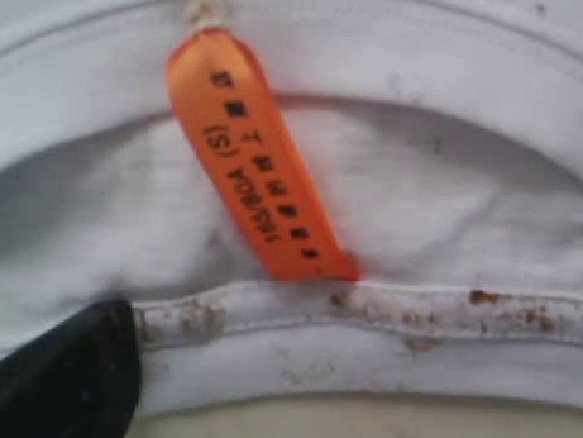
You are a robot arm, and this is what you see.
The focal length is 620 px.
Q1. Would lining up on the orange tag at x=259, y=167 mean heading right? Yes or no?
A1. No.

